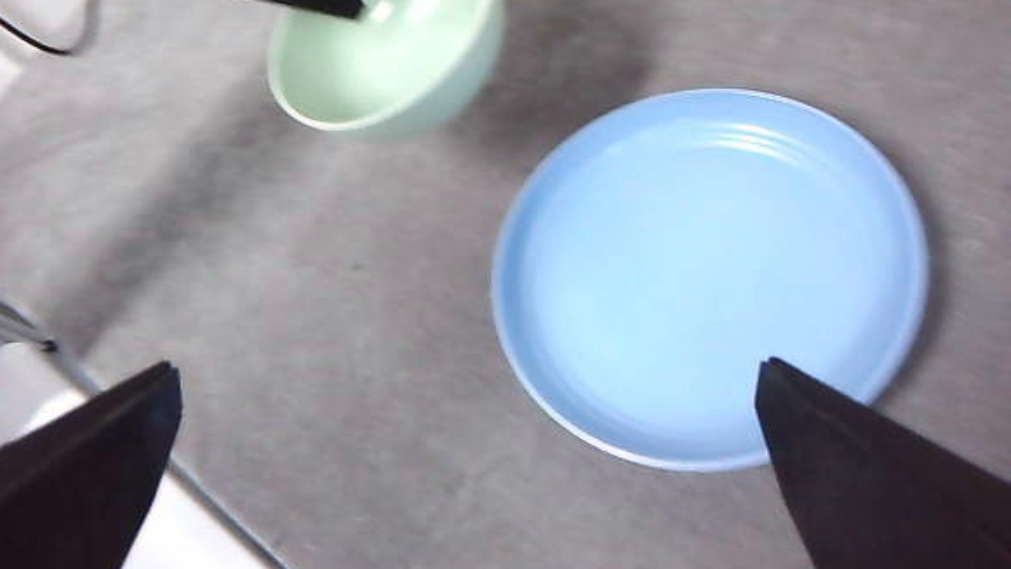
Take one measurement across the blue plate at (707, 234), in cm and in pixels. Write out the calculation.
Actual size ≈ 20.0 cm
Opposite edges: (522, 384), (891, 167)
Apparent size = √((891 - 522)² + (384 - 167)²) = 428 px
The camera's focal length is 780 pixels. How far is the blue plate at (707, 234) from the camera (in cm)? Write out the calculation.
Depth = focal length · actual size / apparent size = 780 · 20.0 / 428 = 36.4 cm
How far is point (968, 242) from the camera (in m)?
0.358
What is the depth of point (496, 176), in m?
0.476
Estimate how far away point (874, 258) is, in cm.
36.1
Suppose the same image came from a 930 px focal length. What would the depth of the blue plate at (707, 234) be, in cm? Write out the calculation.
Depth = focal length · actual size / apparent size = 930 · 20.0 / 428 = 43.5 cm
